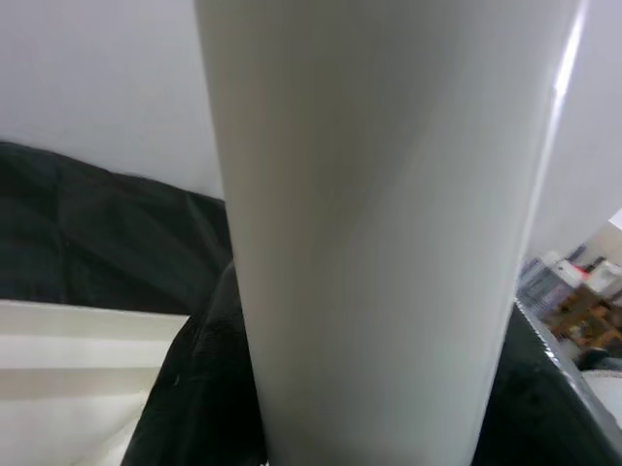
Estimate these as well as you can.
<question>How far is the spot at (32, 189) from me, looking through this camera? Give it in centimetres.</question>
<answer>Close to 38.4 cm.</answer>
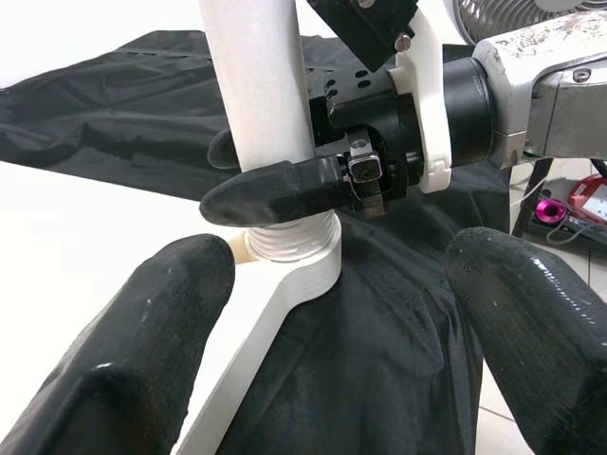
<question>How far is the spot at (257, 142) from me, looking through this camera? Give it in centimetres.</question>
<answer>Close to 16.6 cm.</answer>
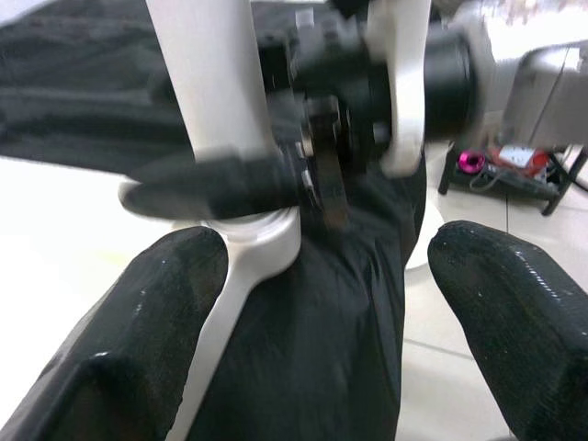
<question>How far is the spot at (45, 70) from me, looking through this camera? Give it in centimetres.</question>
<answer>Close to 37.5 cm.</answer>
